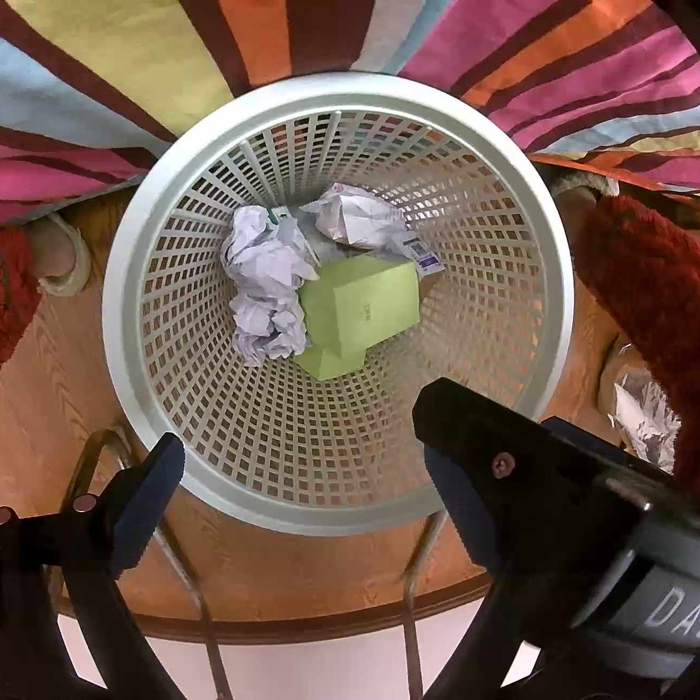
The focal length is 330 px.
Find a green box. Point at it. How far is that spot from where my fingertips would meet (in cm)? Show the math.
Where the fingertips would meet: at (302, 435), depth ≈ 13.1 cm
Green box: at (362, 300), depth ≈ 22.3 cm
Ahead = object depth - fingertip depth = 22.3 - 13.1 = 9.2 cm
Right of the fingertips ≈ 4.1 cm
Down from the fingertips ≈ -6.9 cm
Total distance = sqrt(ahead^2 + right^2 + down^2) = sqrt(9.2^2 + 4.1^2 + (-6.9)^2) = 12.2 cm
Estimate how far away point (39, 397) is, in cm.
37.9
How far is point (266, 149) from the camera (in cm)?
14.0
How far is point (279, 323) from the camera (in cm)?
25.3
